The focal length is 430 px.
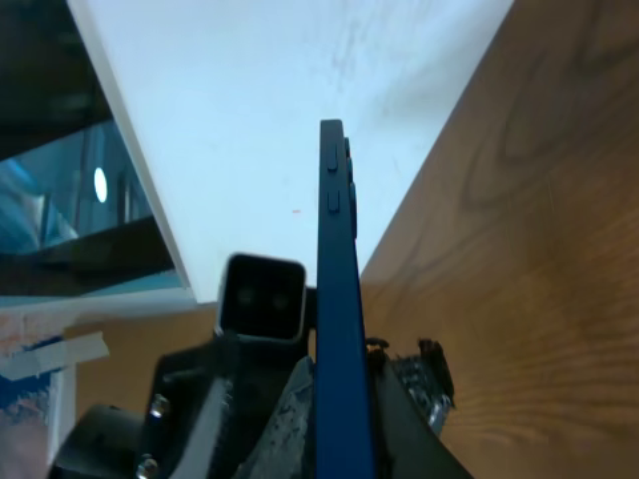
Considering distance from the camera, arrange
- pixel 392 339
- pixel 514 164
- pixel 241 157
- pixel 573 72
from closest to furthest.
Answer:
1. pixel 573 72
2. pixel 514 164
3. pixel 241 157
4. pixel 392 339

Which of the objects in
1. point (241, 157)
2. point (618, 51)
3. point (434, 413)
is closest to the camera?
point (434, 413)

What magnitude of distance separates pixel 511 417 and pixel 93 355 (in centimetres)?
75.8

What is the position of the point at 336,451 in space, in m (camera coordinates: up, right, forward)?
(-0.031, 0.003, 0.064)

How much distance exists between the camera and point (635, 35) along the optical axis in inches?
10.34

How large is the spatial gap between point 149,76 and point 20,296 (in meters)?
0.74

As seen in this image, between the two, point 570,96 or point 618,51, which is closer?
point 618,51

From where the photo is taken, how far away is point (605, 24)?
283 millimetres

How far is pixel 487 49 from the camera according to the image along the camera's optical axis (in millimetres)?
407

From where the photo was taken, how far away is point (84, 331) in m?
0.87

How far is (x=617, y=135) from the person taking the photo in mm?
282

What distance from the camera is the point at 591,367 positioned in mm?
327

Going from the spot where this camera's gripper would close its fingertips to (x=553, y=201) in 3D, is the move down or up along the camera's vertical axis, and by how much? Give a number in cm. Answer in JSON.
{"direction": "up", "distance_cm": 6.6}

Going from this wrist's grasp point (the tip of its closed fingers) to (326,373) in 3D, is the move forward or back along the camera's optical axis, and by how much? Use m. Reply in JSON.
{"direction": "back", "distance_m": 0.021}

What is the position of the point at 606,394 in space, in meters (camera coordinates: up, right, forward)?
(-0.116, 0.215, 0.315)

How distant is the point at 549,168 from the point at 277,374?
28.4 centimetres

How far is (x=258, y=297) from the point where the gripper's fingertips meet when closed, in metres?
0.13

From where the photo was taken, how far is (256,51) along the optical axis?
376 mm

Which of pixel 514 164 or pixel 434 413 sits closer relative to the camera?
pixel 434 413

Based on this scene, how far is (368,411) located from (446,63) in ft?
1.37

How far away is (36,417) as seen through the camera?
0.78m

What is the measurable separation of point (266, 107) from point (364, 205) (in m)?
0.26

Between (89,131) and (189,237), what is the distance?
20.8cm

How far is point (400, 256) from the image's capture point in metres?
0.69

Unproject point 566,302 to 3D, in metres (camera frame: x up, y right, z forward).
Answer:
(-0.052, 0.202, 0.346)

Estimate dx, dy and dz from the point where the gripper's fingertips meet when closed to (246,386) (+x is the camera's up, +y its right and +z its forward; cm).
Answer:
(-2.9, -3.3, 9.1)

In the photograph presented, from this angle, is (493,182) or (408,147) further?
(408,147)
